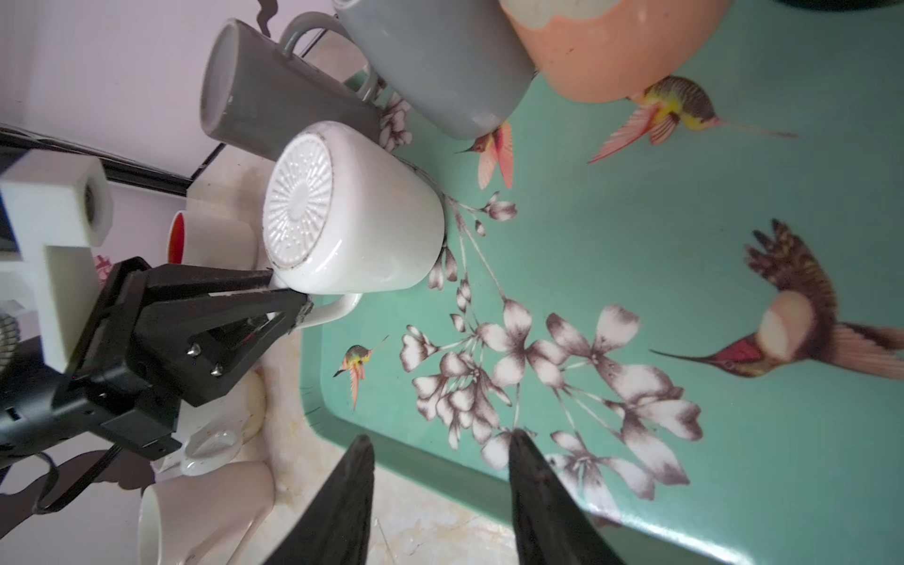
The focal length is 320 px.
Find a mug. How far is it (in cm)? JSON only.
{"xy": [353, 224], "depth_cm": 16.7}
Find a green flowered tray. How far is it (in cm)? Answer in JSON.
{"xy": [732, 448], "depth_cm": 13.1}
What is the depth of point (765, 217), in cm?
13.1
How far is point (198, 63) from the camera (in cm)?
45.0
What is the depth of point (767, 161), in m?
0.13
